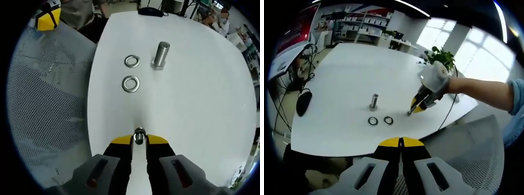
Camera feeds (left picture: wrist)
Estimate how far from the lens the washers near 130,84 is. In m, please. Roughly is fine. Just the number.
0.18
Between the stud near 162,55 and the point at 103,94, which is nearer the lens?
stud near 162,55
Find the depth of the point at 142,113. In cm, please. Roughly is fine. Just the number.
16
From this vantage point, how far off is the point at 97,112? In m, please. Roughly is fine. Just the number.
0.17
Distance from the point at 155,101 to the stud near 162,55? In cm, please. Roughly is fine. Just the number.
9
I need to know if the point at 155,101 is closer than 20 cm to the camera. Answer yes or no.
Yes
